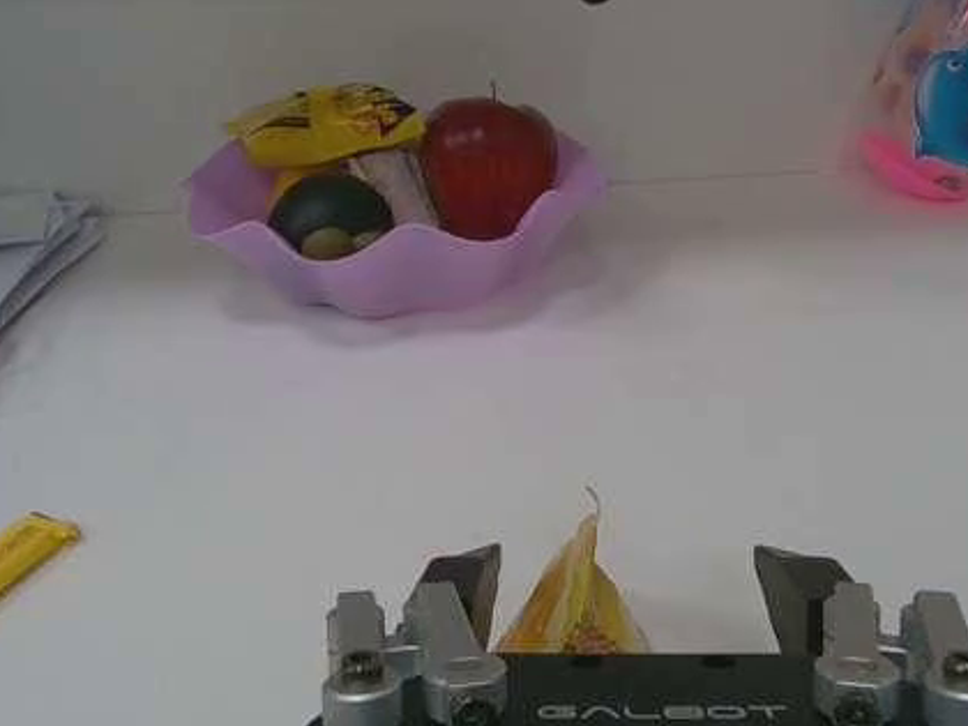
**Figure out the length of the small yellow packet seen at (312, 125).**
about 3.4 in

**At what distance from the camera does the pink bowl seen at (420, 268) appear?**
about 16.3 in

